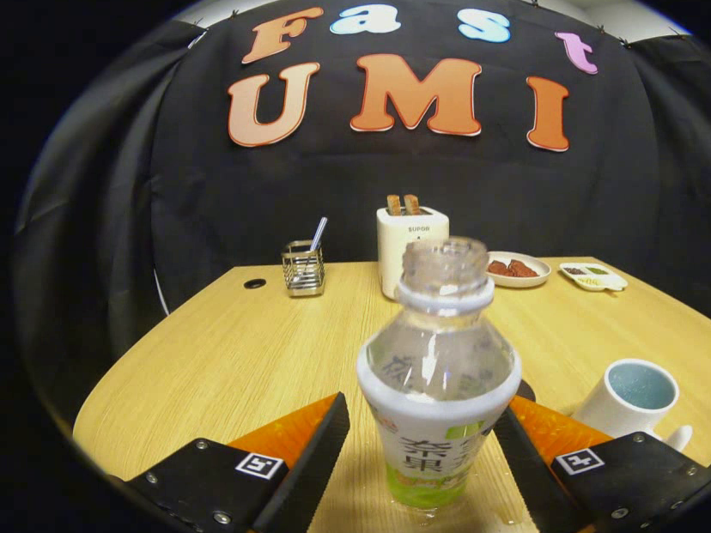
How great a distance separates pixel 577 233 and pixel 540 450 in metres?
0.965

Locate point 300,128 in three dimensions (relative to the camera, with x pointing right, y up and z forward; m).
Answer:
(-0.168, 0.422, 0.668)

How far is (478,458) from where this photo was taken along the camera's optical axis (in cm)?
17.6

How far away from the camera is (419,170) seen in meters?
0.689

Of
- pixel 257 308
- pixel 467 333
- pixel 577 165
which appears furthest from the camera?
pixel 577 165

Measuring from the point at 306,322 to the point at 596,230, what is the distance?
3.243 ft

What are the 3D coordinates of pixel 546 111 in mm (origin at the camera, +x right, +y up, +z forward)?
(557, 591, 606)

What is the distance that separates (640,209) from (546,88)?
2.195ft

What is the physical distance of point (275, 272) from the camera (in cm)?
69.0

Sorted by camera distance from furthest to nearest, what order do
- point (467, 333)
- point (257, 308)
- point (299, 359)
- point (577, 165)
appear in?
point (577, 165) → point (257, 308) → point (299, 359) → point (467, 333)

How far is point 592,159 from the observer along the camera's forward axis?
0.638 metres

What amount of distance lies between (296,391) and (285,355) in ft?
0.261

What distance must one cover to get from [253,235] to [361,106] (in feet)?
1.642

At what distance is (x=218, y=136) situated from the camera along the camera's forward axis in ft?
2.259

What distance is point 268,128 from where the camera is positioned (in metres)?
0.674

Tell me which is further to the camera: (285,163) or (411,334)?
(285,163)

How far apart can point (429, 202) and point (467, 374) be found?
694 mm

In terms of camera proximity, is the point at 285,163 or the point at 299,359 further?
the point at 285,163

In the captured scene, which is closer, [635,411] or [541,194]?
[635,411]

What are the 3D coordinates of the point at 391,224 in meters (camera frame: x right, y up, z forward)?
(0.058, 0.079, 0.453)

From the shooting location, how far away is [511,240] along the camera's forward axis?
0.741 metres

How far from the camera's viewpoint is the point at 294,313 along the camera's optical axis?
0.477 metres

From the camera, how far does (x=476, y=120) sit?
638 mm
